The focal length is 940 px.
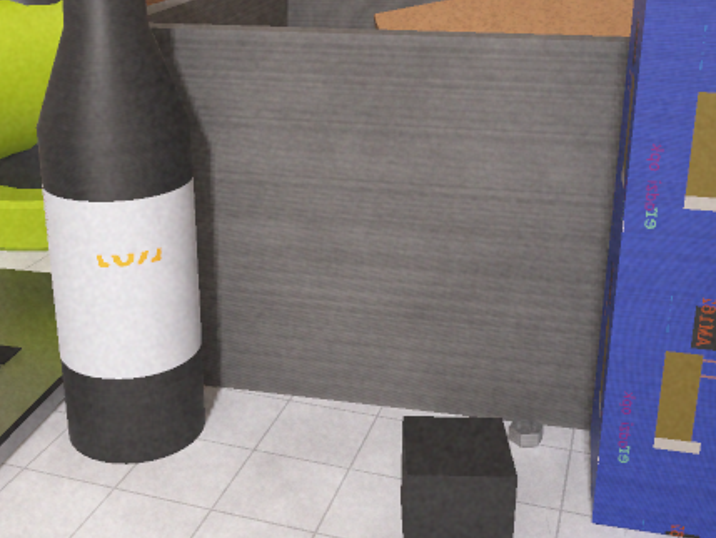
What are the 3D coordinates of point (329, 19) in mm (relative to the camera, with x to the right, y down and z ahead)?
(-20, -178, 662)

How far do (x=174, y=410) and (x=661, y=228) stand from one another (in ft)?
0.68

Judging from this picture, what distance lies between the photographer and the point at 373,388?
0.44 m

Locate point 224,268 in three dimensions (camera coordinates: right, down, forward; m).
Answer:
(-0.061, 0.000, 0.429)

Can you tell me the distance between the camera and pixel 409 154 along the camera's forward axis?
0.39 meters

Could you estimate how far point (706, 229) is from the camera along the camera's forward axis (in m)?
0.31

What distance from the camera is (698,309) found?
32.4 cm

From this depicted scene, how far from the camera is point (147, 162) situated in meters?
0.35

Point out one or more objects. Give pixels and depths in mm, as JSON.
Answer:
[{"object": "bottle", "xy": [119, 194], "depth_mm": 350}, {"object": "nut", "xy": [526, 431], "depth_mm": 410}]

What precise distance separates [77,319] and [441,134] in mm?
164

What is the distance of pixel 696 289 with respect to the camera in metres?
0.32

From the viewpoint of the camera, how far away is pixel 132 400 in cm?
38.4

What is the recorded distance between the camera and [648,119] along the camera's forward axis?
304 mm
